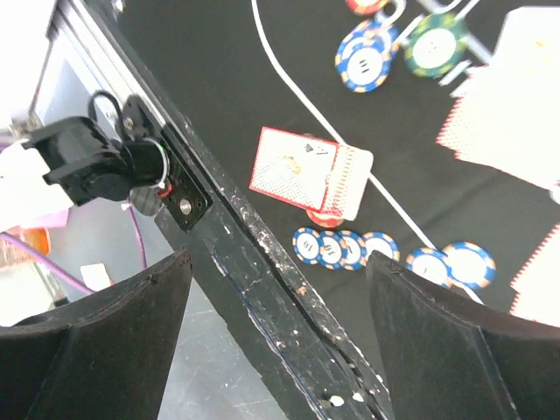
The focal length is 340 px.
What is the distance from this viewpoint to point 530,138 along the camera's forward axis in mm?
250

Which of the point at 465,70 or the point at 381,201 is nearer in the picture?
the point at 465,70

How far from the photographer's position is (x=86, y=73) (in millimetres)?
528

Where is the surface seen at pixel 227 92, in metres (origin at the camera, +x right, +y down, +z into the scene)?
(-0.061, -0.138, 0.390)

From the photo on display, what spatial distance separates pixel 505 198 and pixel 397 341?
217mm

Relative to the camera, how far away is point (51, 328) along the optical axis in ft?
0.218

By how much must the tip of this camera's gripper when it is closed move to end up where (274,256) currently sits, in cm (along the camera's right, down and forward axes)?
(-0.6, 3.2, 25.9)

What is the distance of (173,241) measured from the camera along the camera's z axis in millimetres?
495

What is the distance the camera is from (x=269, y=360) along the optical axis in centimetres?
43.9

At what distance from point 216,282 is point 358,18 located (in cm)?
34.7

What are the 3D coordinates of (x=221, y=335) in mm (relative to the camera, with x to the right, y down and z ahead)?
(-82, 171, 480)

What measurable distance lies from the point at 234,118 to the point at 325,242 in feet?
0.570

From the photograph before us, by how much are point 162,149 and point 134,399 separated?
0.397 m

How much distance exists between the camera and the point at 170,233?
0.495m

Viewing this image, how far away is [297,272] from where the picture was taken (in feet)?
1.288

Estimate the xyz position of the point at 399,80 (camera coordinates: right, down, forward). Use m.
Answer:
(0.101, -0.113, 0.291)

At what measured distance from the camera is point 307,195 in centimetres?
32.2

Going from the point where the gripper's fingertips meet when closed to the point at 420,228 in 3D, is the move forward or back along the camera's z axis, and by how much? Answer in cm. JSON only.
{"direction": "forward", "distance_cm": 15.7}

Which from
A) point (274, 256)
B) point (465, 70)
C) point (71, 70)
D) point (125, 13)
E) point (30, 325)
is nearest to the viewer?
point (30, 325)

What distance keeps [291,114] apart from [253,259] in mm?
181

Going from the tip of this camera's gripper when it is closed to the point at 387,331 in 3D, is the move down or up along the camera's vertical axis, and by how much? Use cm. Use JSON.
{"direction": "down", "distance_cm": 2.1}

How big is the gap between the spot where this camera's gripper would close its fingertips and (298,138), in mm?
199

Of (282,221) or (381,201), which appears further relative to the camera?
(282,221)

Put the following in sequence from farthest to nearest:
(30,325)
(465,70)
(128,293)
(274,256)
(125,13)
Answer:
(125,13)
(274,256)
(465,70)
(128,293)
(30,325)

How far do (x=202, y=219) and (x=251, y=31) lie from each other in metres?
0.233

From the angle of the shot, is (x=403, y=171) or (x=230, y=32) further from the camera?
(x=230, y=32)

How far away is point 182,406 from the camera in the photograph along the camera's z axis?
0.571 m
